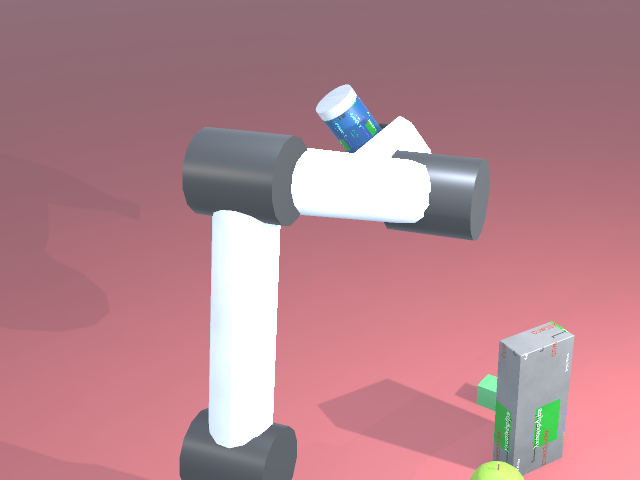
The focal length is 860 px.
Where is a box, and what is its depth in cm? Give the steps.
Position in the image: (532, 397)
Opposite edges: (496, 395), (567, 400)
Apparent size = √((567 - 496)² + (400 - 395)²) = 71 px
Actual size ≈ 9.6 cm
Depth = focal length · actual size / apparent size = 860 · 9.6 / 71 = 116.3 cm
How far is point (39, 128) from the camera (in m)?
2.49
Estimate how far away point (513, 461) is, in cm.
110.1
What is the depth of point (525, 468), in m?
1.12
